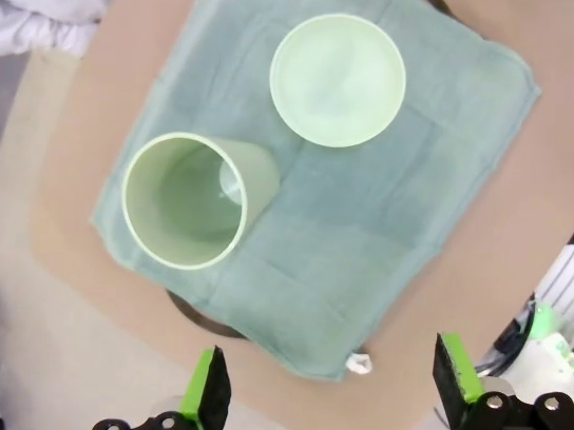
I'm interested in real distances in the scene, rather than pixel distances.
What's the length of the vector from the spot at (560, 281) to the spot at (513, 103)?
distance from the spot at (560, 281) to the spot at (513, 103) is roughly 35.1 cm
Compute the depth of the spot at (416, 131) in camera coordinates.
The depth of the spot at (416, 131) is 34.9 cm.
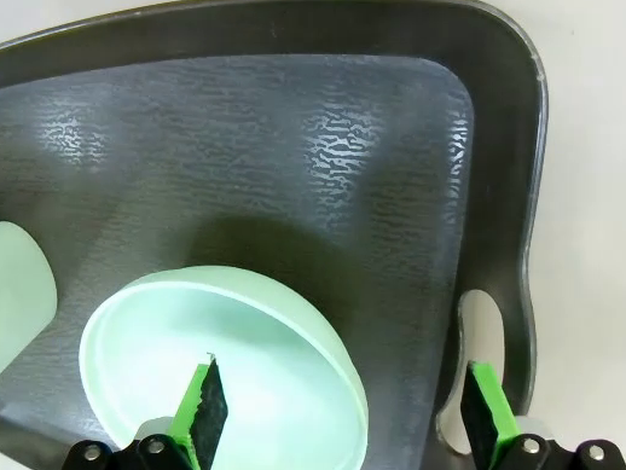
What's the length of the vector from the pale green bowl near (273, 349) to the spot at (163, 166)?
distance from the pale green bowl near (273, 349) to the spot at (163, 166) is roughly 9.2 cm
Compute the depth of the pale green bowl near (273, 349) in camera coordinates.
The depth of the pale green bowl near (273, 349) is 18.7 cm.
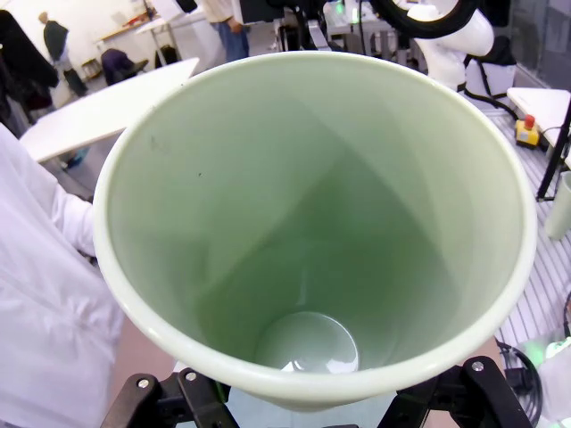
What's the length of the vector from the spot at (513, 102) to the spot at (36, 157)?
distance from the spot at (513, 102) to the spot at (36, 157) is roughly 199.5 cm
Compute the depth of the spot at (136, 12) in camera coordinates.
The depth of the spot at (136, 12) is 395.3 cm.
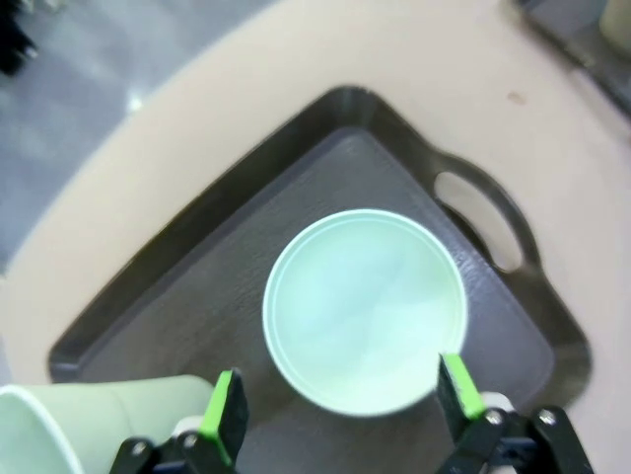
What's the length of the vector from the bowl near (365, 312) to the cup near (58, 431)?
distance from the bowl near (365, 312) to the cup near (58, 431) is roughly 18.8 cm
Compute the depth of the spot at (248, 360) in camera coordinates.
The depth of the spot at (248, 360) is 25.5 cm.
